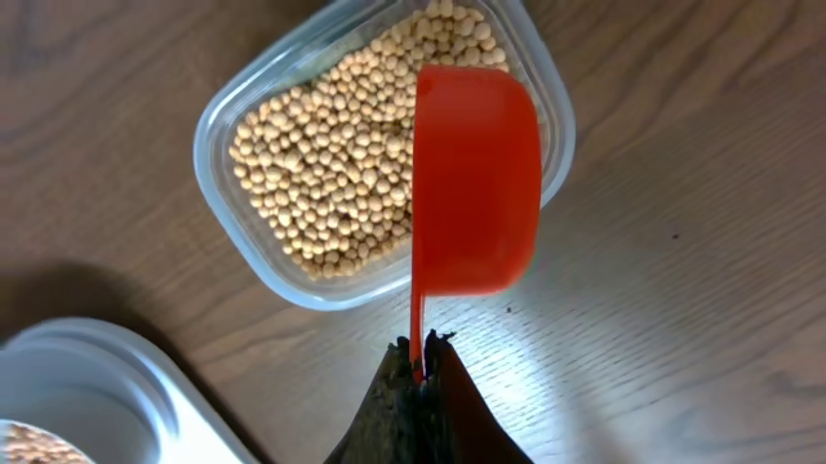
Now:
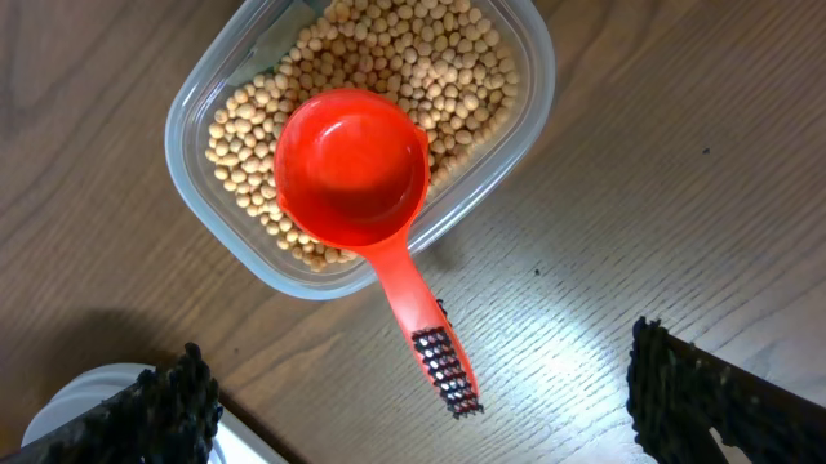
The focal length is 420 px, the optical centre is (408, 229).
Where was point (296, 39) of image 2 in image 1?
[339, 60]
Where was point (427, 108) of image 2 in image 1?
hidden
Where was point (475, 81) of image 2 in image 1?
hidden
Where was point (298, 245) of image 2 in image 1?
[300, 251]
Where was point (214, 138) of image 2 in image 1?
[241, 138]
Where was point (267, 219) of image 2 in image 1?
[276, 223]
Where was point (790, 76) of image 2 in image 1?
[759, 188]
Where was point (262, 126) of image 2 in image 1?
[289, 136]
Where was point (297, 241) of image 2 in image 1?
[300, 248]
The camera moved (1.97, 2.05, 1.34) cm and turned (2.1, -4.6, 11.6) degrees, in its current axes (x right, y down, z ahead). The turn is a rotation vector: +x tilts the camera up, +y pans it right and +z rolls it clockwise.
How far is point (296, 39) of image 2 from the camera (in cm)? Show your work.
Match in image 1: (339, 60)
Lens distortion: small
Without the rotation = (339, 60) rotated by (-2.1, 4.6, -11.6) degrees = (344, 93)
Disparity in y = 93 - 39 = 54 px
Pixels from centre = 93 - 229 = -136 px
Depth = (focal length * move down - pixels from centre * move ahead) / disparity = (420 * 2.05 - (-136) * 1.34) / 54 = (861 - (-182.24)) / 54 = 1043.24 / 54 = 19.3 cm
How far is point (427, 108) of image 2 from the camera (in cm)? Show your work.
Match in image 1: hidden, so can't triangulate
Estimated depth ~ 19.7 cm
